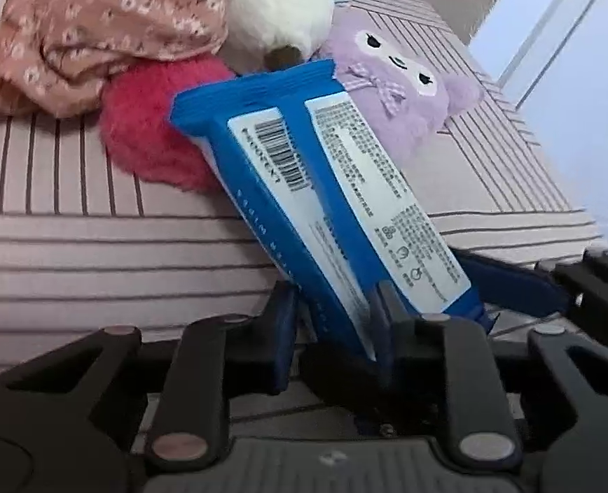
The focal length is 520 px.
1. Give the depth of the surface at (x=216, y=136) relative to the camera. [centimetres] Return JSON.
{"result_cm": 15.4}
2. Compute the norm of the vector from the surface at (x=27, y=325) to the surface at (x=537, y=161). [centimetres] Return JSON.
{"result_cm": 30.6}
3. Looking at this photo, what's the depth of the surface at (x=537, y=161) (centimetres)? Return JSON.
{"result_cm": 31.7}
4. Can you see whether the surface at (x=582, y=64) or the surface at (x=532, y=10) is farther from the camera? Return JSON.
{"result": "surface at (x=582, y=64)"}
